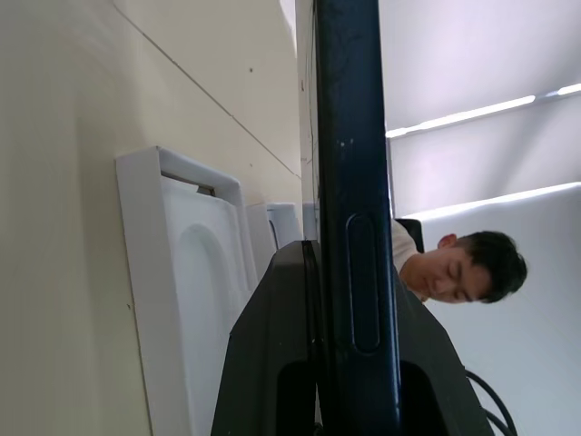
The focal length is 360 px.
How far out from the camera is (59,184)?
14.2 centimetres

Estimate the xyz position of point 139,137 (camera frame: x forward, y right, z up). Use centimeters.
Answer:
(19.7, -8.4, 4.5)

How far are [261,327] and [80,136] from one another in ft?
0.460

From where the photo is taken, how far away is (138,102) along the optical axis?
0.205 m

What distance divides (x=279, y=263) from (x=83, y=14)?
182 millimetres

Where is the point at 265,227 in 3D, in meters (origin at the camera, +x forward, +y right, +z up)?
(0.334, -0.024, -0.008)

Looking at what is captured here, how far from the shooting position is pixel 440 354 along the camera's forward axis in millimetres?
63

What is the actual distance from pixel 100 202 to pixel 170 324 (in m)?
0.066

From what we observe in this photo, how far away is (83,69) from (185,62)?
0.113 meters

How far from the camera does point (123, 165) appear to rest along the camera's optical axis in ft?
0.573

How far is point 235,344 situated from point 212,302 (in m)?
0.172

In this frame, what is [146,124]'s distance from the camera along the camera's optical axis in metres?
0.207

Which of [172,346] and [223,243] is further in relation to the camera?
[223,243]

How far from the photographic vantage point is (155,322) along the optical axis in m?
0.168

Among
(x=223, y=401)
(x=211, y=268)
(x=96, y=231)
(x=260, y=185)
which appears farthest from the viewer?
(x=260, y=185)

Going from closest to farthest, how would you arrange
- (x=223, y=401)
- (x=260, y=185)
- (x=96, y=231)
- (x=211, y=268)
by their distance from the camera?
(x=223, y=401) < (x=96, y=231) < (x=211, y=268) < (x=260, y=185)

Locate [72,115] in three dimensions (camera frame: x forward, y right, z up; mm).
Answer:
(156, -97, 46)

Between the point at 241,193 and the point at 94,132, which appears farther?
the point at 241,193

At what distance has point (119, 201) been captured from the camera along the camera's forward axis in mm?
171

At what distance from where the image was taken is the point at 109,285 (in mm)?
154

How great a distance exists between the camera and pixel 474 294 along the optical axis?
877 mm

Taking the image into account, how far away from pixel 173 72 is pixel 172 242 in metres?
0.135

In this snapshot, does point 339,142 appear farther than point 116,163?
No
